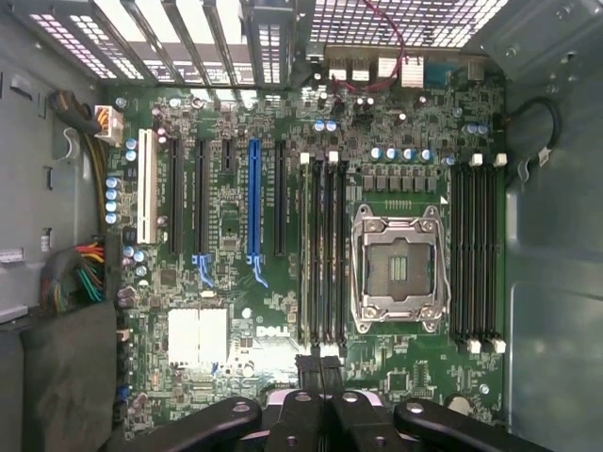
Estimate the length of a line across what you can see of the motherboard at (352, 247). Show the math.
Real size ≈ 30.6 cm
Edge pixels: (122, 257), (503, 242)
Size in the image = √((503 − 122)² + (257 − 242)²) = 381 px
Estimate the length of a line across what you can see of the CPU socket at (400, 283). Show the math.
Real size ≈ 8.3 cm
Edge pixels: (399, 218), (401, 321)
Size in the image = √((401 − 399)² + (321 − 218)²) = 103 px
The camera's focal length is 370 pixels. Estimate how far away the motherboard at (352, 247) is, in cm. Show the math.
Distance = focal length × real size ÷ size in the image = 370 × 30.6 ÷ 381 = 29.7 cm
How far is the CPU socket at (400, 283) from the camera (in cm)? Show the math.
Distance = focal length × real size ÷ size in the image = 370 × 8.3 ÷ 103 = 29.8 cm
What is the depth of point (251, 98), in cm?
29.7
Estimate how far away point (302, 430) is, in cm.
8.3
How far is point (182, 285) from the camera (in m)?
0.293
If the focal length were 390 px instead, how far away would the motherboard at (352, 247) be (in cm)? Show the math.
Distance = focal length × real size ÷ size in the image = 390 × 30.6 ÷ 381 = 31.3 cm
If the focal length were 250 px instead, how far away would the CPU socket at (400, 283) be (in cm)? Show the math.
Distance = focal length × real size ÷ size in the image = 250 × 8.3 ÷ 103 = 20.1 cm
